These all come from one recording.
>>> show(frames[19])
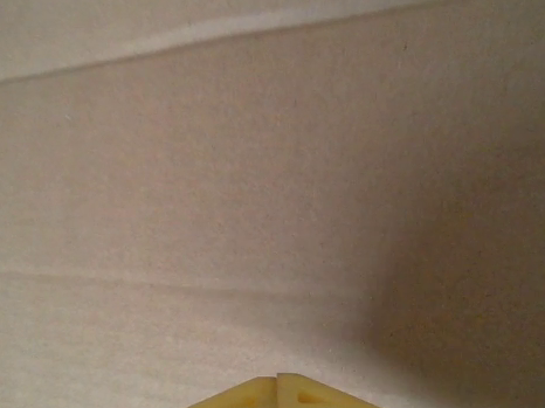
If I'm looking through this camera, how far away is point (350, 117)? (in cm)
11.9 centimetres
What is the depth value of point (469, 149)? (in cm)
10.7 centimetres
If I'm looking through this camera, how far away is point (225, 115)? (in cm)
13.4 centimetres
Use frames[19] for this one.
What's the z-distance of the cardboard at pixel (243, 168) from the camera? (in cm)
13.0 centimetres
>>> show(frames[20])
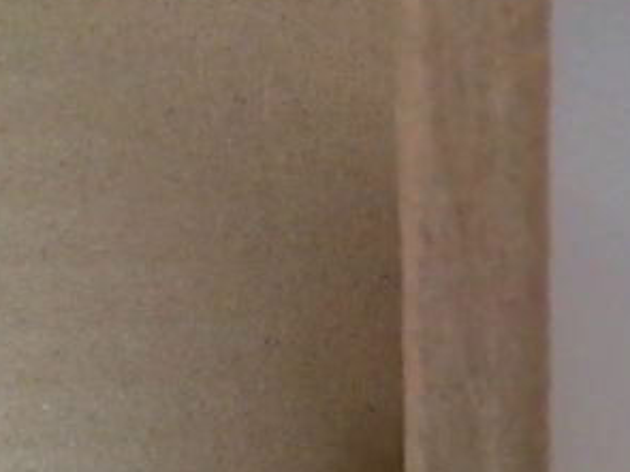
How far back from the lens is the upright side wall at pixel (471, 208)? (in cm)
5.3 centimetres
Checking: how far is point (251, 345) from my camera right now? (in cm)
9.1 centimetres
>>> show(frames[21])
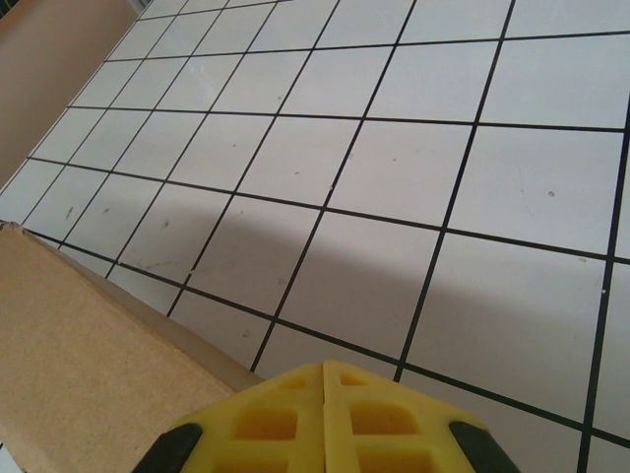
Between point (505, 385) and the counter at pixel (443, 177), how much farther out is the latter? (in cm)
8.0 centimetres
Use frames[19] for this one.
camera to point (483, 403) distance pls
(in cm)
10.2 centimetres
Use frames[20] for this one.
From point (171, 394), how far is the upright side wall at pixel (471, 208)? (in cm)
5.0 centimetres
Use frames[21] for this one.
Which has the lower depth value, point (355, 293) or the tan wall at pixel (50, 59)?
point (355, 293)
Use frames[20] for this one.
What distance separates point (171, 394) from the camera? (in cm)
9.2 centimetres
